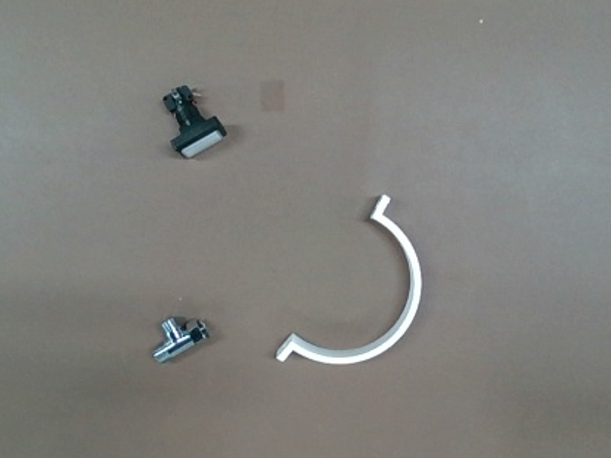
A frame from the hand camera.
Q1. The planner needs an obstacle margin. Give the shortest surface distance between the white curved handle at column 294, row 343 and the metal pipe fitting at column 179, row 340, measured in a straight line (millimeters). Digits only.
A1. 70

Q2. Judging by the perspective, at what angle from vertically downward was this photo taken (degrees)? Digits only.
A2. 2

